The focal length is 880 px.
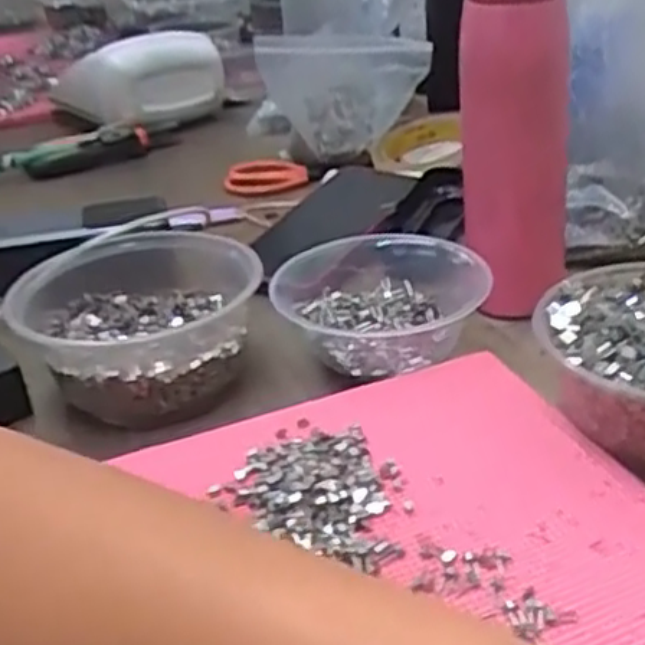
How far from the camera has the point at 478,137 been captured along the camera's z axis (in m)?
0.504

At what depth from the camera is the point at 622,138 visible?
2.130 ft

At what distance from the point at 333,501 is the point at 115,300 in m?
0.229

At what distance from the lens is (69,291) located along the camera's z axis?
0.535 m

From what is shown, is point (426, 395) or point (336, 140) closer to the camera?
point (426, 395)

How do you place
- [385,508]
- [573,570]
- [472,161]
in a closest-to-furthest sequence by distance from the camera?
[573,570], [385,508], [472,161]

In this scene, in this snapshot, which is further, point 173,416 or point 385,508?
point 173,416

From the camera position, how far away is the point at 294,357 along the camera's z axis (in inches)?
19.45

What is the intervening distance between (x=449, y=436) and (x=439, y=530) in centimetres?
6.3

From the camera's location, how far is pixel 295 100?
0.906 metres

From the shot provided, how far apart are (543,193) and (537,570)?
0.858 ft

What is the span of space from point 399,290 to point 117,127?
1.503 feet

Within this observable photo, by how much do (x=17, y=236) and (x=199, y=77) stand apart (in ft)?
1.316

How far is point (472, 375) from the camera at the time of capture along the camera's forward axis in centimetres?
47.6

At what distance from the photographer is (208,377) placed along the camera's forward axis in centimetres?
47.5

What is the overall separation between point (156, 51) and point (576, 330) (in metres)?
0.669

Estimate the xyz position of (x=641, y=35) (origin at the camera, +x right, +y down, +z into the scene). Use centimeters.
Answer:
(21.6, -19.4, 59.3)

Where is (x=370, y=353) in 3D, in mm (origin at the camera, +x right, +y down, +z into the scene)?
(27, 18, 496)

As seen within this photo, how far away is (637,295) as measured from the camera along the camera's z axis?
18.05 inches

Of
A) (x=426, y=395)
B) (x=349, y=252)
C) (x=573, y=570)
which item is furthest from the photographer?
(x=349, y=252)

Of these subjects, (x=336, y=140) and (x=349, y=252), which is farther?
(x=336, y=140)

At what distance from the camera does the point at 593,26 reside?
1.957 ft

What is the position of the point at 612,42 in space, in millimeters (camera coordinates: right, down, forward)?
(200, -192, 604)
